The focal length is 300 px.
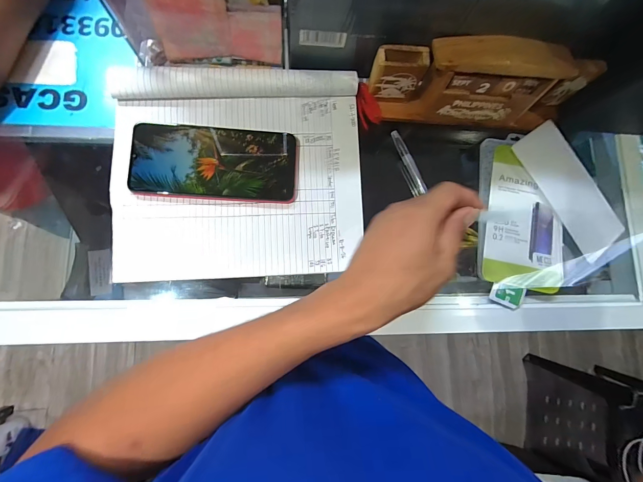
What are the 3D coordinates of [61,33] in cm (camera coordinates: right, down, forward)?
(-27.5, -22.0, 31.6)

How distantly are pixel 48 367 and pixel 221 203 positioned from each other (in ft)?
4.677

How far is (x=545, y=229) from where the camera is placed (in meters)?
0.336

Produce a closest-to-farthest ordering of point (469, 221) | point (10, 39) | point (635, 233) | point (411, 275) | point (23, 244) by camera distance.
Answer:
point (411, 275) < point (469, 221) < point (10, 39) < point (635, 233) < point (23, 244)

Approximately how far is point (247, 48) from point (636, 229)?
19.38 inches

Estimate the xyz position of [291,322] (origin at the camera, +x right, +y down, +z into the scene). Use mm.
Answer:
(-23, 64, 232)

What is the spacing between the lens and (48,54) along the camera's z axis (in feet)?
1.036

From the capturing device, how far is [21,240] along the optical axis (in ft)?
3.995

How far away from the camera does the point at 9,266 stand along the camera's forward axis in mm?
1219

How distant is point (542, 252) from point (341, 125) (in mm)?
264

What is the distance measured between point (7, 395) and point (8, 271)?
0.480 m

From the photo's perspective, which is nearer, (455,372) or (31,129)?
(31,129)

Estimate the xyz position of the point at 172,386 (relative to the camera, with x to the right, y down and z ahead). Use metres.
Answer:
(-0.109, 0.107, 0.218)

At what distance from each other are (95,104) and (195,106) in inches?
4.17

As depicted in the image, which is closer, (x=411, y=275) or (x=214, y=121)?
(x=411, y=275)

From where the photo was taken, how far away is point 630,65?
29.5 centimetres

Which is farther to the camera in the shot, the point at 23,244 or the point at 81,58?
the point at 23,244

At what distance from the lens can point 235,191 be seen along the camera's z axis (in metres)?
0.300

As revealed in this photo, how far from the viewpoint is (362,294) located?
8.97 inches

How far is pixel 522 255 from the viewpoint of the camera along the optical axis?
0.330 metres

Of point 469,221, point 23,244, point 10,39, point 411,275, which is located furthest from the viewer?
point 23,244

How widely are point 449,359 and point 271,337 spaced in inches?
53.04

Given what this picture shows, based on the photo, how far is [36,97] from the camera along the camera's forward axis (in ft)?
1.003
